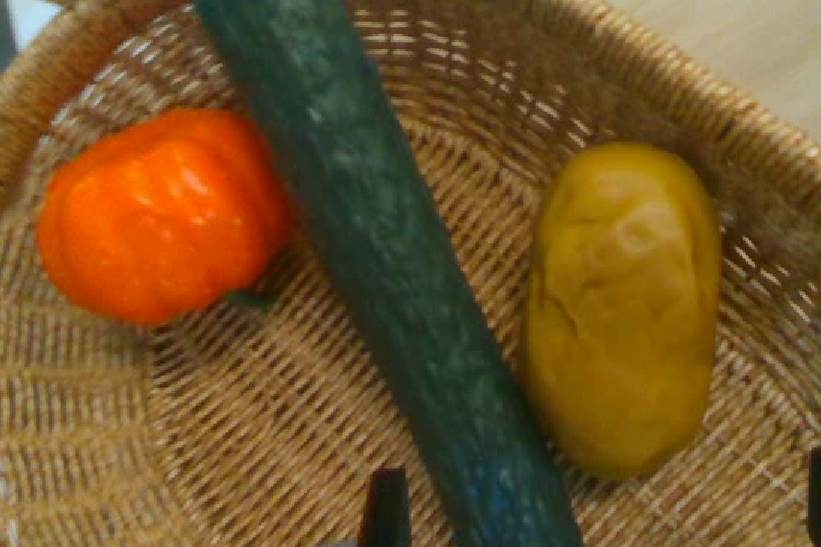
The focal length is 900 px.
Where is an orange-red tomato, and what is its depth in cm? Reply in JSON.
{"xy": [161, 210], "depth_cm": 26.6}
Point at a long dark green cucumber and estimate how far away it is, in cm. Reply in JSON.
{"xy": [393, 260], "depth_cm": 25.2}
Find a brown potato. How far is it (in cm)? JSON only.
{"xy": [625, 307], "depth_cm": 23.2}
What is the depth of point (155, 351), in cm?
34.3
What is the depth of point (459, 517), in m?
0.265
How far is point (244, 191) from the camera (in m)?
0.278
